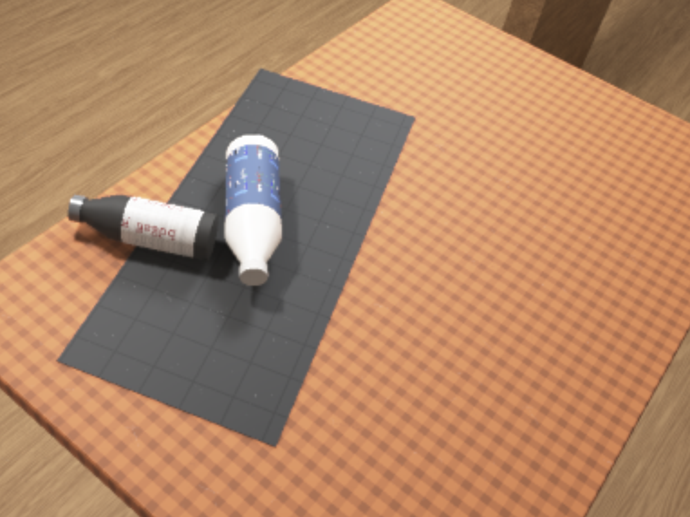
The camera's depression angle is 49 deg.
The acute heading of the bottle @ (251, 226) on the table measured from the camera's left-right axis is 85 deg.
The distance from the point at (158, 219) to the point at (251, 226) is 0.102 m.
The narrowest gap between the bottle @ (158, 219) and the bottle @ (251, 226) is 0.008 m.
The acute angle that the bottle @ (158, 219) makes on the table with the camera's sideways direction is 9 deg.
